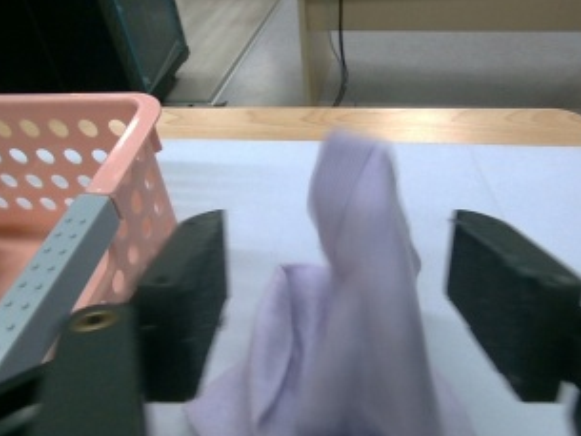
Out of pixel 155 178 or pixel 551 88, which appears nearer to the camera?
pixel 155 178

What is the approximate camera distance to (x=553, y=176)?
0.782ft

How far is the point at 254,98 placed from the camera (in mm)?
1723

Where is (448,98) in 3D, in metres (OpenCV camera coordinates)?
(0.620, -0.470, 1.599)

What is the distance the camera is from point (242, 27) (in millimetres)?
2315

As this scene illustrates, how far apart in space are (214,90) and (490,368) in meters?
1.804

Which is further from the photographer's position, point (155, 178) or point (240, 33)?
point (240, 33)

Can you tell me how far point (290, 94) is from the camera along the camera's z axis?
171.5 cm

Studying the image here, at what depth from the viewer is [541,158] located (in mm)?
250

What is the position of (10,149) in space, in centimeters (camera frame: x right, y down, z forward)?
(-13.8, -3.4, 20.8)

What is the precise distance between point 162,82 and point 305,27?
2.348ft

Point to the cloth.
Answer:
[351,307]

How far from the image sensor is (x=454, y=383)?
0.160 m

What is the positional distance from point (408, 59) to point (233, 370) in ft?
6.448

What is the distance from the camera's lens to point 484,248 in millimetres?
81

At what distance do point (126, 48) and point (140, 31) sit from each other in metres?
0.146

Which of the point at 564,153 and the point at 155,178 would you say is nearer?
the point at 155,178

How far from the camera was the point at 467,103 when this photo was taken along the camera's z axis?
155.3cm
